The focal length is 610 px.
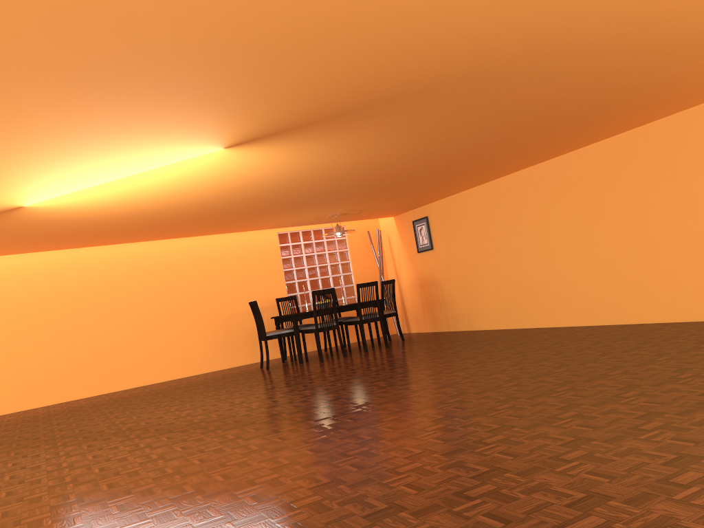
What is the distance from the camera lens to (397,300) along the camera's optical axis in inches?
359

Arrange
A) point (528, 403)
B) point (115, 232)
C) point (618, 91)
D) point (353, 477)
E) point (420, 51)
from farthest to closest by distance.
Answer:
point (115, 232), point (618, 91), point (528, 403), point (420, 51), point (353, 477)

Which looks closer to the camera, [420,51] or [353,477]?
[353,477]

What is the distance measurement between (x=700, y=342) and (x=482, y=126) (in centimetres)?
205

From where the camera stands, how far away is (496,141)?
4951mm

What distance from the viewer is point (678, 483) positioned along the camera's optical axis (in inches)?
67.9

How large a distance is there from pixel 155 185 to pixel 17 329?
11.8ft

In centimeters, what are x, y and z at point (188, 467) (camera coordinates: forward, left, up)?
(287, 77, -96)

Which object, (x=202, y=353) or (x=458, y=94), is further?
(x=202, y=353)

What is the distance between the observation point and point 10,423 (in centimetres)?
587

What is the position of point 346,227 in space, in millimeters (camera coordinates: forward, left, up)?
(9030, 87, 545)

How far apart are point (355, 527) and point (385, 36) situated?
1.88 meters

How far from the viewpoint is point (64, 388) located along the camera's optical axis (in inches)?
278

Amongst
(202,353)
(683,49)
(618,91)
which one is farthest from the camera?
(202,353)

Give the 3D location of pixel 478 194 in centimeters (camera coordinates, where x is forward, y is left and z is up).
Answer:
(724, -150, 83)

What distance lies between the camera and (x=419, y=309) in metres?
8.64

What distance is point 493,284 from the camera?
720 cm

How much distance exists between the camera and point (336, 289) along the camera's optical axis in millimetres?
8849

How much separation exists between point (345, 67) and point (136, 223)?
3.84 meters

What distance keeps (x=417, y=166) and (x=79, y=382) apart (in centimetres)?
473

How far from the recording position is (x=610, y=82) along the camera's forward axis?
3.78 meters

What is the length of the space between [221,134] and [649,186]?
3.77m

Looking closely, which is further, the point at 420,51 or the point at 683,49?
the point at 683,49
